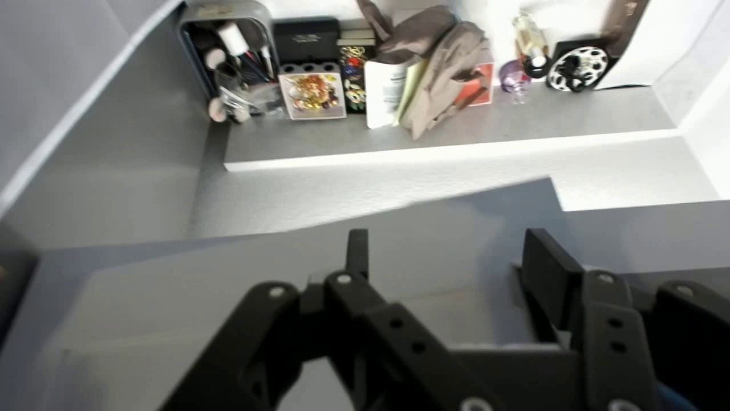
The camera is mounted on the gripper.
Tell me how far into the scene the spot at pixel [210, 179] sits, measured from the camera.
0.772 m
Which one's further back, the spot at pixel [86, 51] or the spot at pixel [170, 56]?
the spot at pixel [170, 56]
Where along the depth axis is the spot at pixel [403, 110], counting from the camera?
0.722 m
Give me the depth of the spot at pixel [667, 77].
0.774 m
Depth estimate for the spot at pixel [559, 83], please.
0.810 m
